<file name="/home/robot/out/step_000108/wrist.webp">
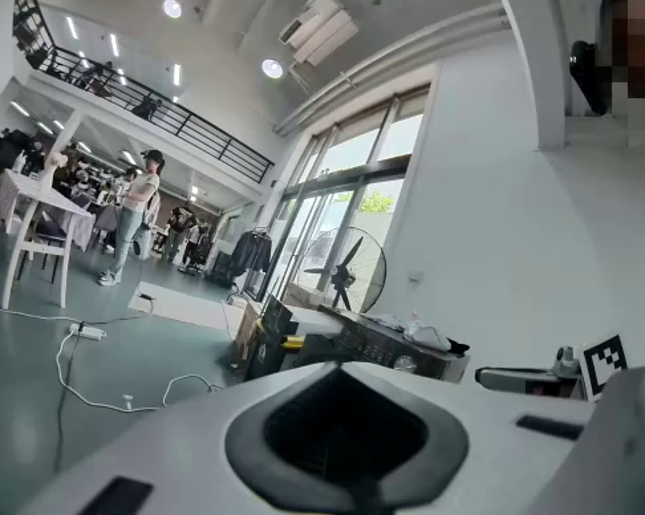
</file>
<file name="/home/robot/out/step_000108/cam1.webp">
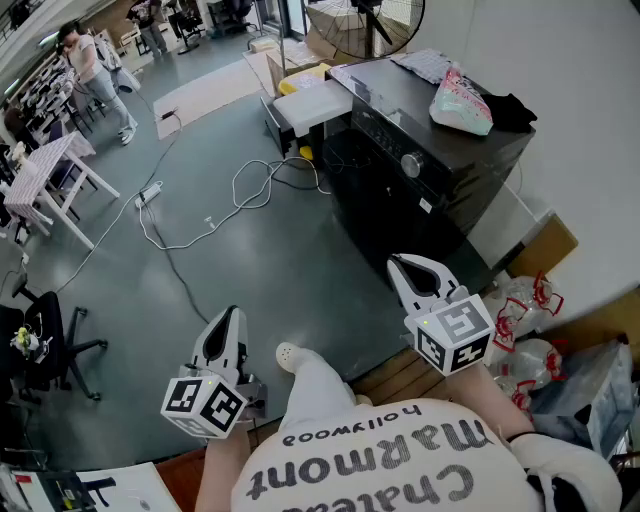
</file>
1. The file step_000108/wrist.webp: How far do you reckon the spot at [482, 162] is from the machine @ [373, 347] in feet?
5.5
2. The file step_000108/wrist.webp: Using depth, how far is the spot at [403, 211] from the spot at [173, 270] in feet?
14.1
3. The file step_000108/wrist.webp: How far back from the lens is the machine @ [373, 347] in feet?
2.0
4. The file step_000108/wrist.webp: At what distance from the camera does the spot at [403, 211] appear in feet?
5.6
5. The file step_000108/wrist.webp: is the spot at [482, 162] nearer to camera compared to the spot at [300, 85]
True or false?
True
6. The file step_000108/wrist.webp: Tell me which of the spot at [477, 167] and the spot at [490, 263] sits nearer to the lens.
spot at [490, 263]
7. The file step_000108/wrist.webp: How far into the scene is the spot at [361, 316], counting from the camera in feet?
3.2
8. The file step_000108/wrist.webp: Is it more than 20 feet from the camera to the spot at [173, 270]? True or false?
False
